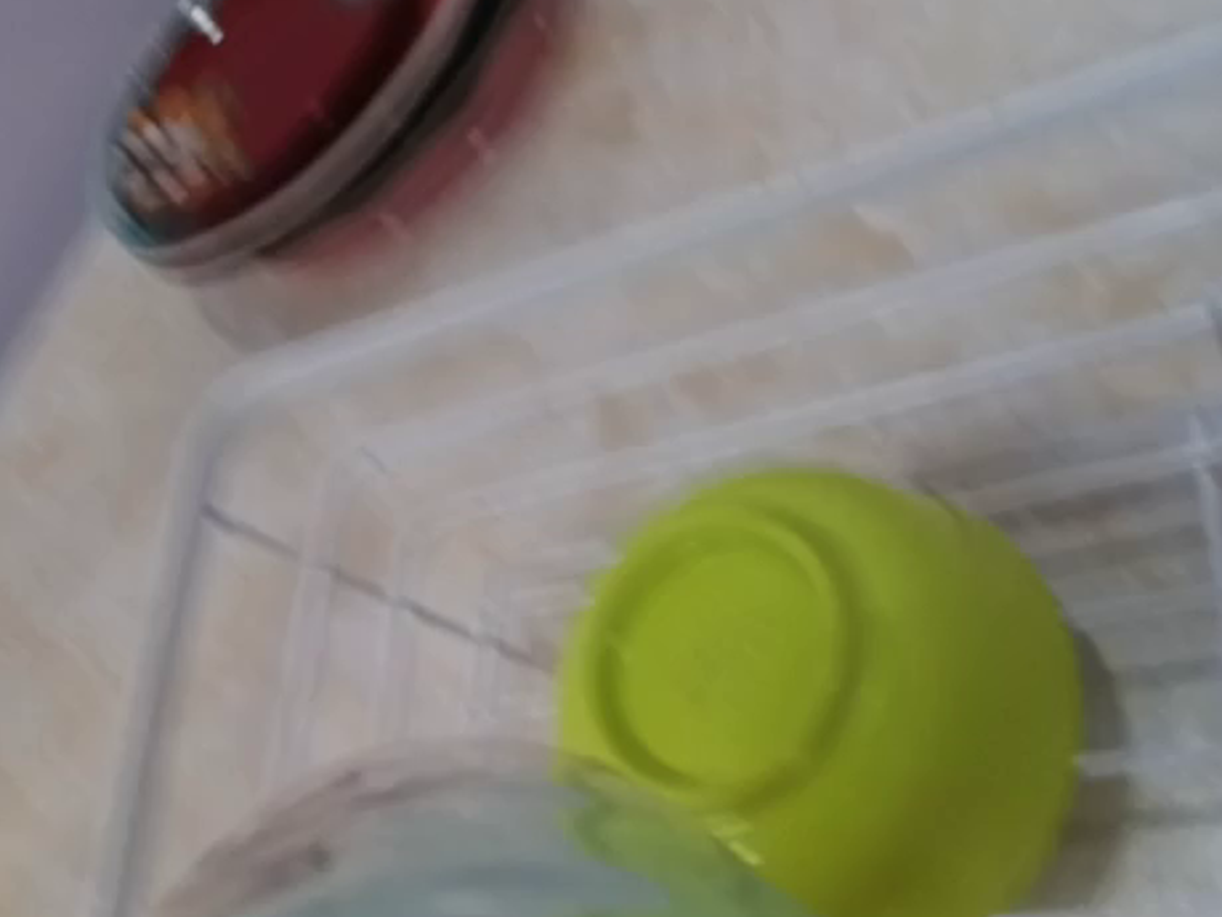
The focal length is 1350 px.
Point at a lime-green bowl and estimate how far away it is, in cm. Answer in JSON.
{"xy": [816, 655], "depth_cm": 23.9}
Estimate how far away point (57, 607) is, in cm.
55.9
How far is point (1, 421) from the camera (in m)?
0.675
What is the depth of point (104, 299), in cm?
66.2
